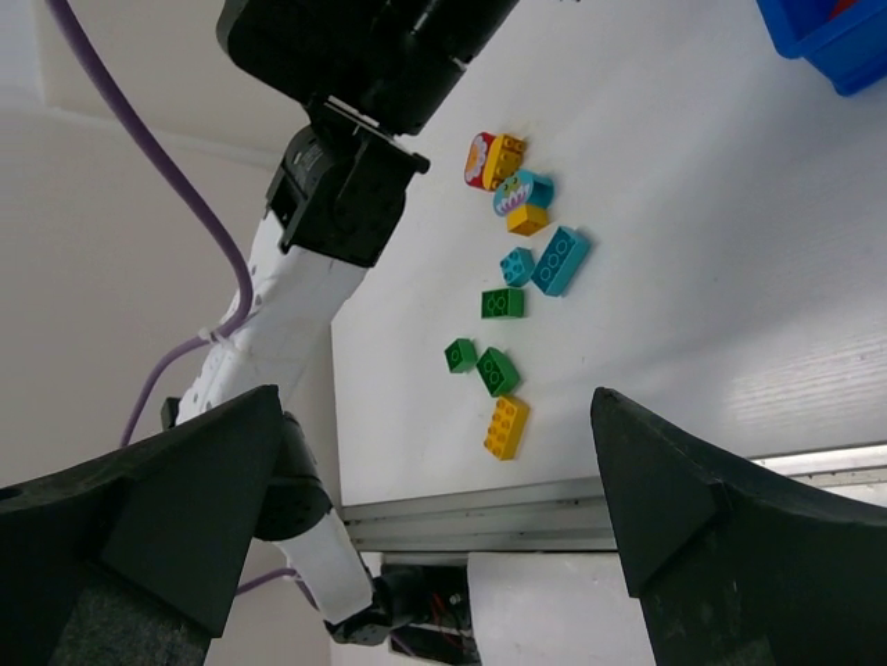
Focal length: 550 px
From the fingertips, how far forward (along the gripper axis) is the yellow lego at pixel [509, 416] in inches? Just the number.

8.7

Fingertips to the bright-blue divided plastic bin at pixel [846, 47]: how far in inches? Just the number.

13.4

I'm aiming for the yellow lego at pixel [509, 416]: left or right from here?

right

